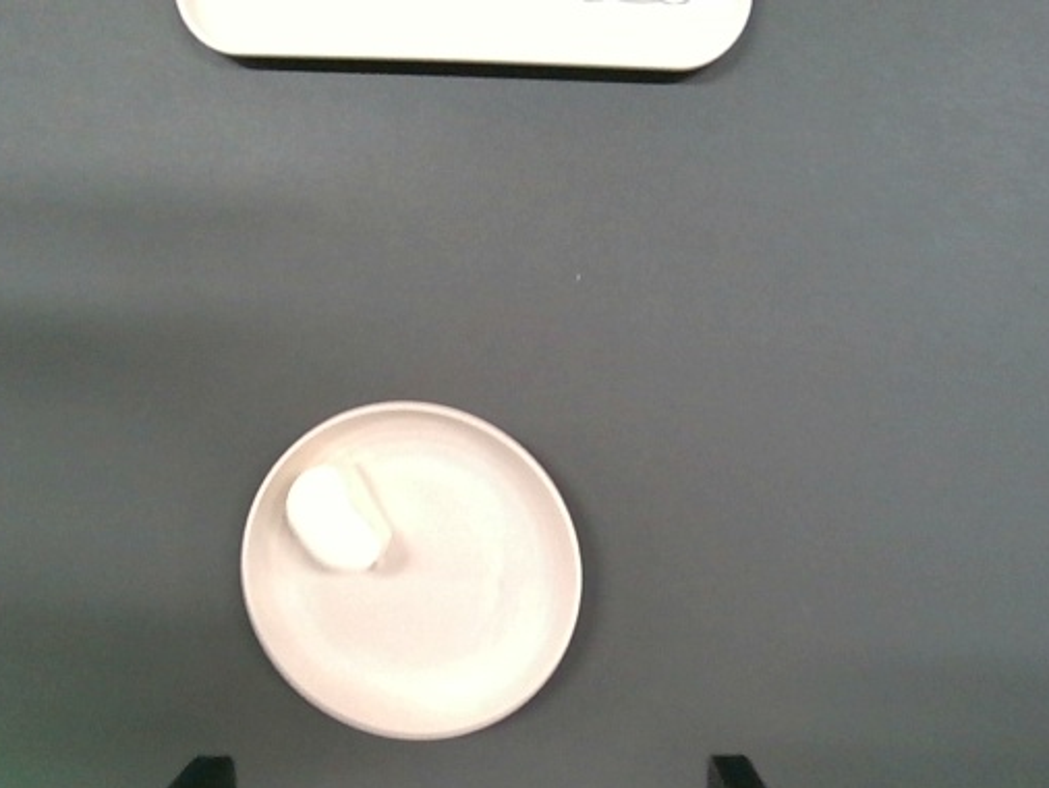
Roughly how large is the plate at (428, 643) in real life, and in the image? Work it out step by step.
Actual size ≈ 19.7 cm
Edges: (241, 570), (579, 570)
Apparent size = 579 − 241 = 338 px
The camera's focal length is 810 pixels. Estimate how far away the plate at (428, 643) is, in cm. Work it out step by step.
Distance = focal length × actual size ÷ apparent size = 810 × 19.7 ÷ 338 = 47.2 cm
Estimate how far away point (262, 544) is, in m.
0.471
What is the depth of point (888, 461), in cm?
45.1
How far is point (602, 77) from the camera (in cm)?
42.7
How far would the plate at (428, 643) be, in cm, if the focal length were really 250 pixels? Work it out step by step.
Distance = focal length × actual size ÷ apparent size = 250 × 19.7 ÷ 338 = 14.6 cm
